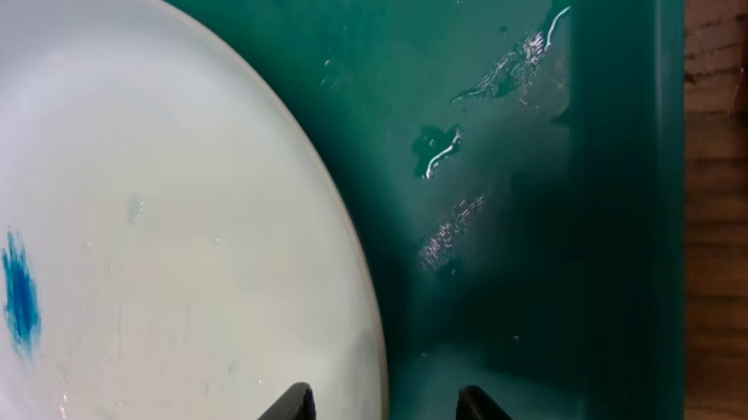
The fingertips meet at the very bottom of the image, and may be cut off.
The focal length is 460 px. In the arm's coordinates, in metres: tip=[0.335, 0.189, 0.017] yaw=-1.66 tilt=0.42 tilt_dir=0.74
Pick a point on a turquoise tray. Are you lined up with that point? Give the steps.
Turquoise tray: at (480, 97)
Where the gripper would land: (411, 366)
Offset right in the picture ~ 0.014 m
Offset up in the picture ~ 0.065 m
Picture right, in the arm's axes = (cos(yaw), sin(yaw)) = (cos(-1.66), sin(-1.66)) = (-0.089, -0.996)
Picture up, in the arm's axes = (-sin(yaw), cos(yaw)) = (0.996, -0.089)
Move = offset right * picture right + offset up * picture up = 0.014 * (-0.089, -0.996) + 0.065 * (0.996, -0.089) = (0.063, -0.020) m
Target = tip + move = (0.335, 0.189) + (0.063, -0.020) = (0.398, 0.169) m
Length of the move = sqrt(0.063**2 + (-0.020)**2) = 0.066 m
Lined up (within 0.02 m)? 0.066 >= 0.02, so no
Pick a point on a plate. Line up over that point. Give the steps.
Plate: at (151, 286)
Where the gripper would land: (411, 366)
Offset right in the picture ~ -0.074 m
Offset up in the picture ~ 0.016 m
Picture right, in the arm's axes = (cos(yaw), sin(yaw)) = (cos(-1.66), sin(-1.66)) = (-0.089, -0.996)
Picture up, in the arm's axes = (-sin(yaw), cos(yaw)) = (0.996, -0.089)
Move = offset right * picture right + offset up * picture up = -0.074 * (-0.089, -0.996) + 0.016 * (0.996, -0.089) = (0.023, 0.072) m
Target = tip + move = (0.335, 0.189) + (0.023, 0.072) = (0.358, 0.261) m
Length of the move = sqrt(0.023**2 + 0.072**2) = 0.076 m
Lined up to begin with (within 0.02 m)? 0.076 >= 0.02, so no
